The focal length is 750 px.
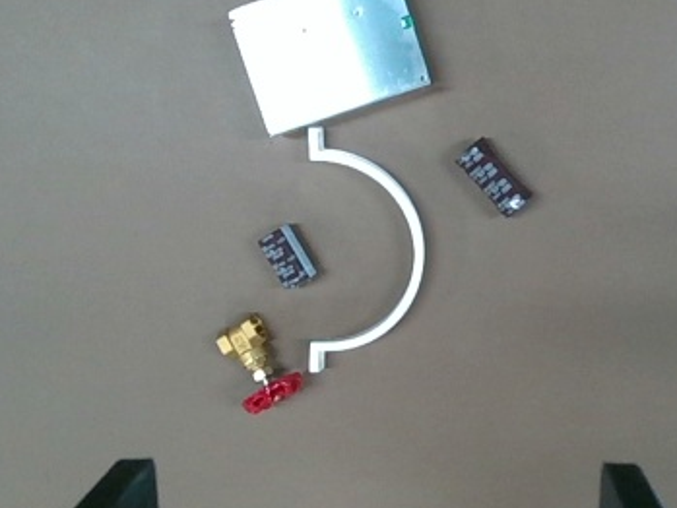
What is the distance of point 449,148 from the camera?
597 millimetres

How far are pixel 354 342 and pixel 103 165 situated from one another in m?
0.252

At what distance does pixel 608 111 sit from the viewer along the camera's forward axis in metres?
0.573

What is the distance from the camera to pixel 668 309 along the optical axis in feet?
1.938

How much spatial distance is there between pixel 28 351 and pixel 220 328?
0.169 m

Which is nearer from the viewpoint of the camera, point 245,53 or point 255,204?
point 245,53

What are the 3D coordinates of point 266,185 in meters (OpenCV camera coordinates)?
(-0.057, -0.057, 0.623)

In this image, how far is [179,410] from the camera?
0.667 m

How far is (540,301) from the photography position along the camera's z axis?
0.606 metres

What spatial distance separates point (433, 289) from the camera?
0.617 meters

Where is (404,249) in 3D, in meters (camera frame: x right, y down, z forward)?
(0.055, -0.004, 0.615)

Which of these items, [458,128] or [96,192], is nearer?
[458,128]

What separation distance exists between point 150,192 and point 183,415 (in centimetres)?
19.2

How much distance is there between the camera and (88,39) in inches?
24.63

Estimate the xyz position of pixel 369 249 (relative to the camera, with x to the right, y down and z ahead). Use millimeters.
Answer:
(27, -4, 620)

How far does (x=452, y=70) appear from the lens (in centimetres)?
58.6

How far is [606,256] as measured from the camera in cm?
59.2

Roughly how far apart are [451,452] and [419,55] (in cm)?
33.0

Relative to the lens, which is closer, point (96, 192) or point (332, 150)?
point (332, 150)

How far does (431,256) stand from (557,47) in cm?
19.5

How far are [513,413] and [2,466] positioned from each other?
446 mm
